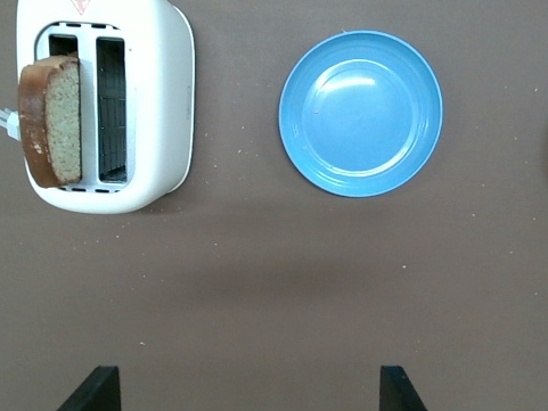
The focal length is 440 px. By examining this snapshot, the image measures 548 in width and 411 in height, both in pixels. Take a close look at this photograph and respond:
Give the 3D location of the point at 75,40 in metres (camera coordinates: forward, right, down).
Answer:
(0.403, -0.180, -0.151)

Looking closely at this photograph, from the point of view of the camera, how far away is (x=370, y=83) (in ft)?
1.77

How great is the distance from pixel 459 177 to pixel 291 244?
0.778ft

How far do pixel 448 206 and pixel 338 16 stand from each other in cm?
27.9

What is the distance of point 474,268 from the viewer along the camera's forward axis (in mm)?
596

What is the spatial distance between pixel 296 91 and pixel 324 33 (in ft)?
0.26

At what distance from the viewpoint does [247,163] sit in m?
0.57

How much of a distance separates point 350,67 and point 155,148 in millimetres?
263

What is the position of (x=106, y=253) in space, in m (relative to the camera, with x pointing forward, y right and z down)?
(0.592, -0.224, 0.064)

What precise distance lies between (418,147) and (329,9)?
19.9cm

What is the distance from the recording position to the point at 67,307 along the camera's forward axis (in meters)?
0.61

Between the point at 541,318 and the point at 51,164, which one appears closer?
the point at 51,164

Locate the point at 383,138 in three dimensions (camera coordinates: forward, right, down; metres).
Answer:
(0.552, 0.137, -0.084)

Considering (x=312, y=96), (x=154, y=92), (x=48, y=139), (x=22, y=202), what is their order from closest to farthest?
1. (x=48, y=139)
2. (x=154, y=92)
3. (x=312, y=96)
4. (x=22, y=202)

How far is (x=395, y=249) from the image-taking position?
1.939ft

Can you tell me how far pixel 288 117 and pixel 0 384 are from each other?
557mm

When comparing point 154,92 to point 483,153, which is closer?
point 154,92

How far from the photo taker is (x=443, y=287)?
1.974 feet

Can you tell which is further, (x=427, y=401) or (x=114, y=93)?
(x=427, y=401)

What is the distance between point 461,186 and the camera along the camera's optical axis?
22.57 inches

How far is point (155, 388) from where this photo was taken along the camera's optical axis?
0.63 metres

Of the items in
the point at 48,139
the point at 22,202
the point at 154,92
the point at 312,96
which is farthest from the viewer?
the point at 22,202

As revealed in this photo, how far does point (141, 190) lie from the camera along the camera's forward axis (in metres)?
0.41
